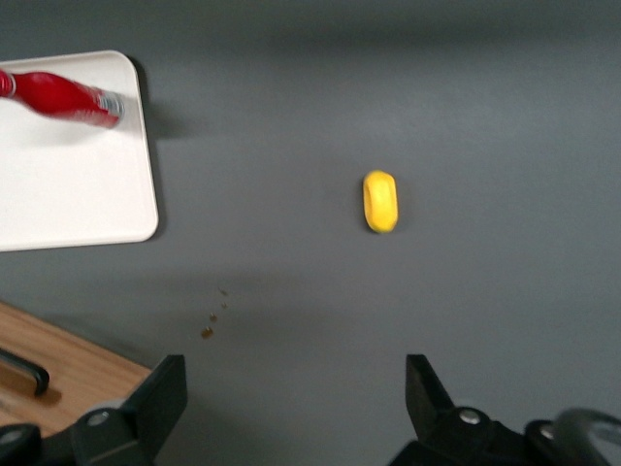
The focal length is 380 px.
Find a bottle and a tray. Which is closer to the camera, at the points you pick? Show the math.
Bottle: pixel (63, 97), depth ≈ 41.7 cm
Tray: pixel (68, 185), depth ≈ 54.9 cm
Compare the depths: 41.7 < 54.9
Answer: bottle
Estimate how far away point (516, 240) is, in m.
0.529
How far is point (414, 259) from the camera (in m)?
0.542
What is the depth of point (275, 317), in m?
0.569
